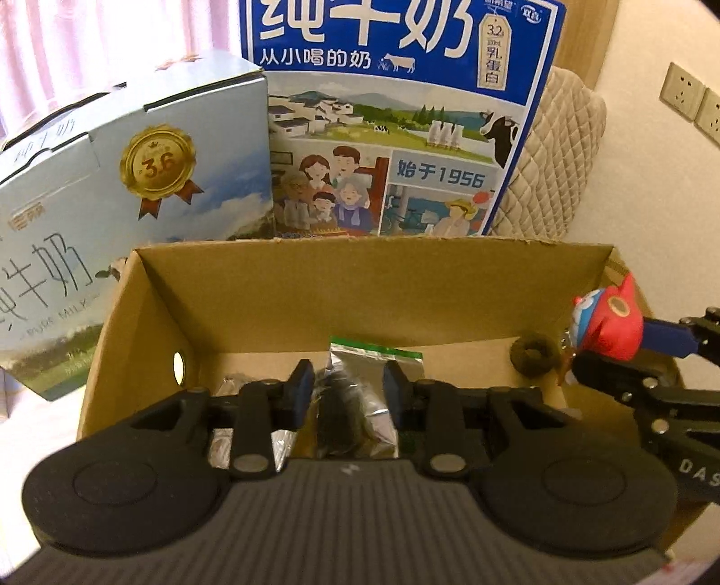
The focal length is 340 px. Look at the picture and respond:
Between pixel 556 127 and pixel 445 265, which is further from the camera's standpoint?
pixel 556 127

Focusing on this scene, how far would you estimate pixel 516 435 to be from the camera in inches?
2.48

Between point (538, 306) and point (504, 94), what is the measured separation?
0.551 feet

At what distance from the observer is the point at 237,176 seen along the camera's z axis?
0.642 ft

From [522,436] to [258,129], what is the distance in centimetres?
19.7

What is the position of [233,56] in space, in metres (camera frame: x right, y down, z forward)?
(-0.079, -0.155, 0.176)

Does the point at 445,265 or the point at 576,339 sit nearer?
the point at 576,339

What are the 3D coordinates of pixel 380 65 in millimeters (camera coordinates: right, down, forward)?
(20, -151, 193)

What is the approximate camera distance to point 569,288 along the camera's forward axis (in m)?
0.225

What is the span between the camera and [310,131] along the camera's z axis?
0.237m

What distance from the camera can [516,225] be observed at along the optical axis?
479mm

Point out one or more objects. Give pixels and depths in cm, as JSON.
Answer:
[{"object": "green strip", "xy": [383, 351], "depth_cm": 25.1}]

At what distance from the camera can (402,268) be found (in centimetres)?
19.5

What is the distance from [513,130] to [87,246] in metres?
0.306

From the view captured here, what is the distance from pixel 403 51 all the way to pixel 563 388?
30.7cm

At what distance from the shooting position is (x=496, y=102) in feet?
0.661

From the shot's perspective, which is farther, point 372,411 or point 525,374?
point 525,374

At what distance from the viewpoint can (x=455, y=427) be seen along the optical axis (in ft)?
0.234
